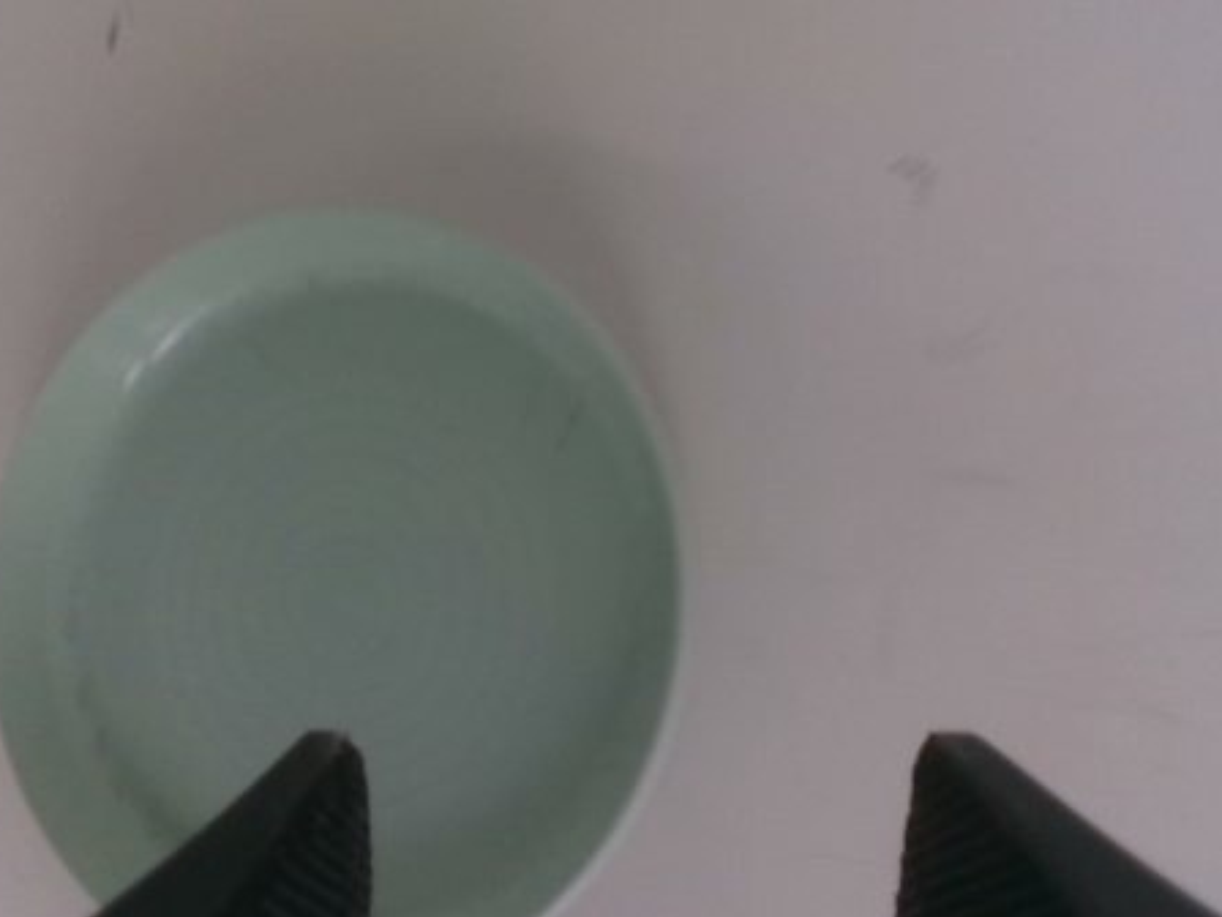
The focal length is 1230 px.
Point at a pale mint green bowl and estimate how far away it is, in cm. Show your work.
Location: (339, 571)
Opposite edges: (6, 482), (668, 685)
Size in the image = sqrt((668 - 6)^2 + (685 - 482)^2) = 692 px
Actual size: about 17.7 cm
Distance from the camera = focal length * actual size / size in the image = 1230 * 17.7 / 692 = 31.5 cm
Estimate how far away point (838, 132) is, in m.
0.29
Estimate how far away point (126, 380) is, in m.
0.33
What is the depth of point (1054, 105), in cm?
28.0
